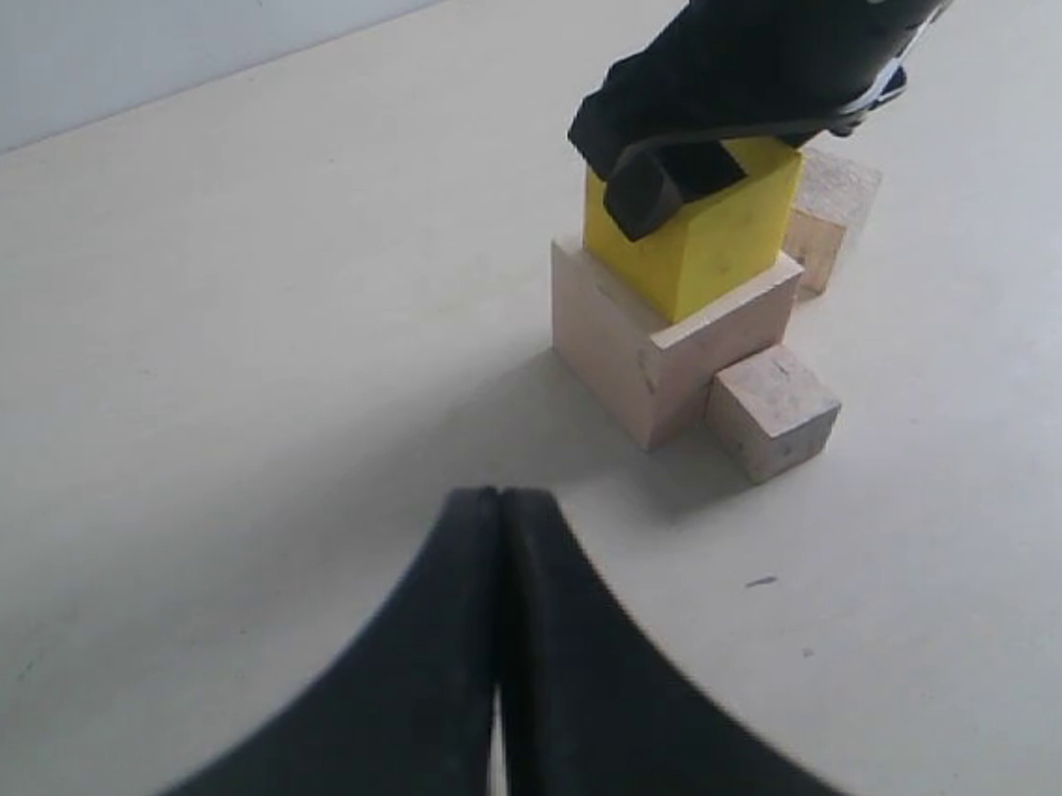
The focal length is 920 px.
In the robot's view, is the tiny wood cube located at (770, 411) narrower than 30 millimeters? Reply YES or NO. Answer: NO
Which way does the tiny wood cube located at (770, 411) have to go in the picture to reach the yellow cube located at (723, 236)? Up or down? Answer: Up
From the yellow cube located at (723, 236), which vertical direction in the image leads to the large pale wood cube located at (649, 368)? Say up or down. Answer: Down
